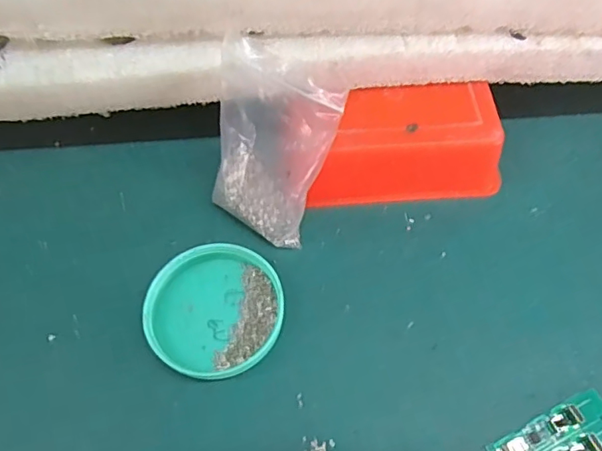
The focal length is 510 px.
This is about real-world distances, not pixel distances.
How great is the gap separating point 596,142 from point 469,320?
5.96 inches

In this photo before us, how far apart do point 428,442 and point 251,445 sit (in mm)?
82

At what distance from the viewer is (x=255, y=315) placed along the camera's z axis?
26.0cm

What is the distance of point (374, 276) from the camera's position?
275mm

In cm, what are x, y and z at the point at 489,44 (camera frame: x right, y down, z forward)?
(9.9, -9.5, 26.2)

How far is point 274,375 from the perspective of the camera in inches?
9.83

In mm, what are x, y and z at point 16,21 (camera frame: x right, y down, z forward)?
(-136, -98, 255)

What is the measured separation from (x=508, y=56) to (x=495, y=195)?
79mm

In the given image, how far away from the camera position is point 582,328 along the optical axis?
25.7 cm

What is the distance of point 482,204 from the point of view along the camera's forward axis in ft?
0.970

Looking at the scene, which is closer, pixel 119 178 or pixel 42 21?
pixel 42 21

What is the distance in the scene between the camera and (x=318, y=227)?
0.290 meters

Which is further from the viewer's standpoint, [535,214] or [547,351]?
[535,214]

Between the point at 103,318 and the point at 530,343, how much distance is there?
8.69 inches

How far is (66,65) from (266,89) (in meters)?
0.104

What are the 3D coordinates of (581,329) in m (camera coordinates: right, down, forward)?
(0.146, 0.055, 0.257)

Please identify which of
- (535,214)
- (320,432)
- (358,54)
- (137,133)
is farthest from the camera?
(137,133)

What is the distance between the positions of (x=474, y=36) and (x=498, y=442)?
20.3 cm

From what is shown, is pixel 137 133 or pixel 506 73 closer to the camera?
pixel 506 73

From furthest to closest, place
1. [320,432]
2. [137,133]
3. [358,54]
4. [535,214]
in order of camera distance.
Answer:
[137,133] > [535,214] > [358,54] > [320,432]

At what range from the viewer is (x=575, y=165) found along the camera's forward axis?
12.05 inches

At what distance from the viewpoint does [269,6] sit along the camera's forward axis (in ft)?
0.817

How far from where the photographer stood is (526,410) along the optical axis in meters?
0.238
